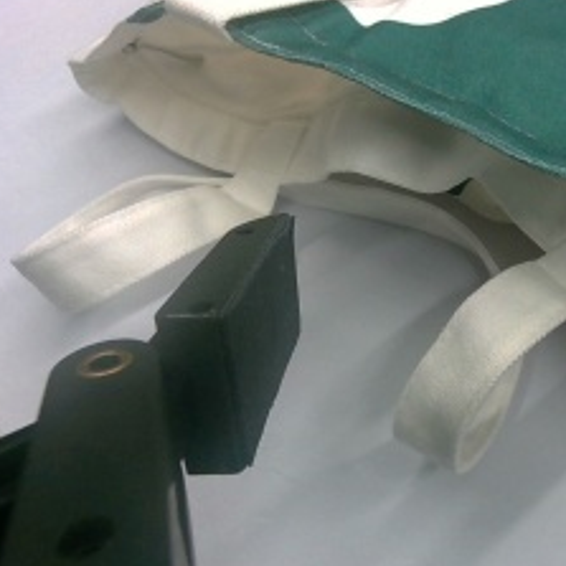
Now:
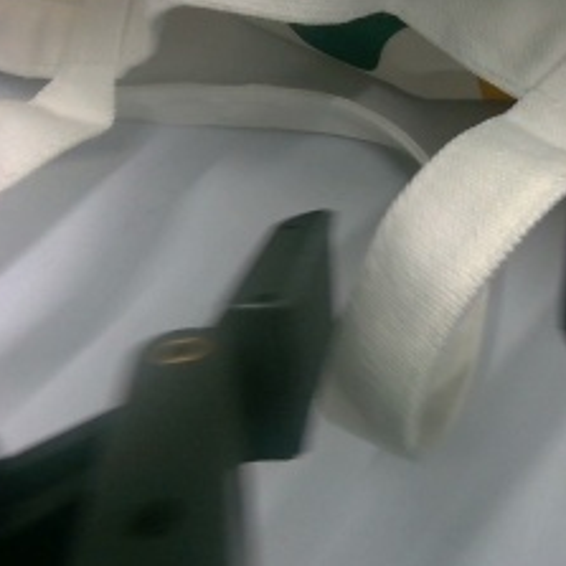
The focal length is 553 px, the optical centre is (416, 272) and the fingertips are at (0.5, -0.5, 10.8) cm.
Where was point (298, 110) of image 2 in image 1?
[406, 212]
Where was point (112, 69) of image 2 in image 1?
[279, 179]
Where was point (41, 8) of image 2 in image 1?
[230, 124]
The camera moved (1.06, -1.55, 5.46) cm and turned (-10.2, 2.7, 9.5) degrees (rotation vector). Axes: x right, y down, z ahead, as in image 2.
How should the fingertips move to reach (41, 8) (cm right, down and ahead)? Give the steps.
In image 1: (230, 124)
Lens distortion: small
Without the rotation = (230, 124) rotated by (10.2, -2.7, -9.5) degrees = (155, 47)
Parallax in x = 155 - 41 = 114 px
Pixels from centre = 155 - 416 = -261 px
Depth = (focal length * move right - pixels from centre * move ahead) / parallax = (553 * 1.06 - (-261) * 5.46) / 114 = (586.18 - (-1425.06)) / 114 = 2011.24 / 114 = 17.6 cm
Right of the camera = (x - centre x) * depth / focal length = (41 - 416) * 17.6 / 553 = -11.9 cm
Down from the camera = (y - centre y) * depth / focal length = (8 - 272) * 17.6 / 553 = -8.4 cm
From the fingertips = (right, down, depth) - fingertips = (-11.9, -8.4, 17.6) - (0.5, -0.5, 10.8) = (-12.4, -7.9, 6.8) cm
Is that point where the fingertips would close? no
